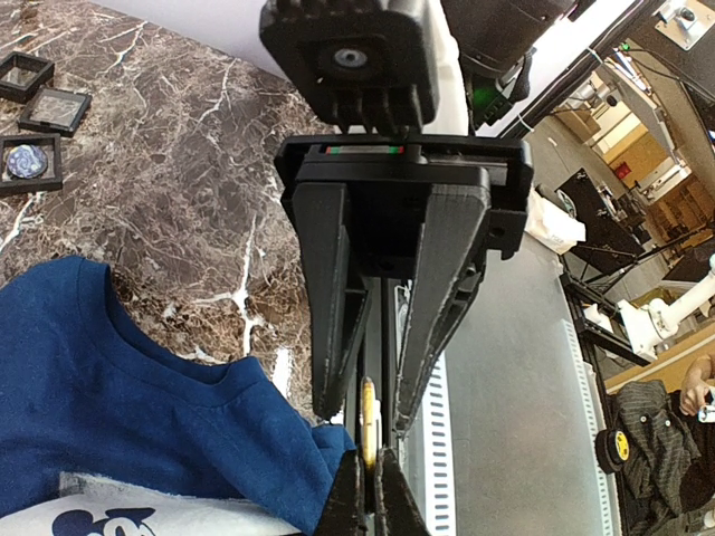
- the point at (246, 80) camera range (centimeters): 51.7
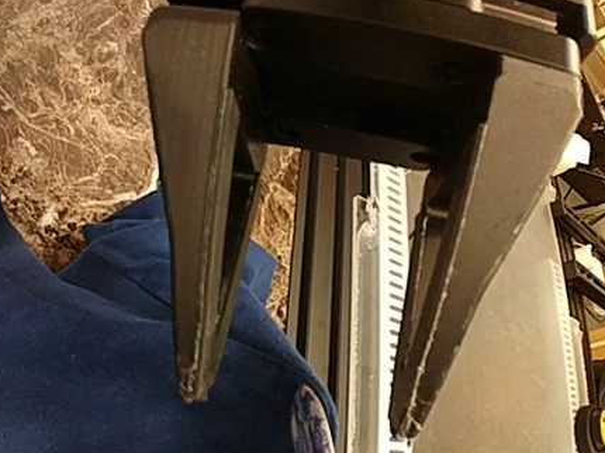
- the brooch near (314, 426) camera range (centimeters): 10.9
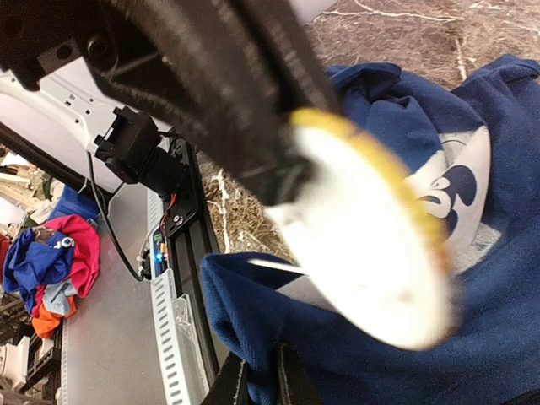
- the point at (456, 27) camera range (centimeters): 25.8
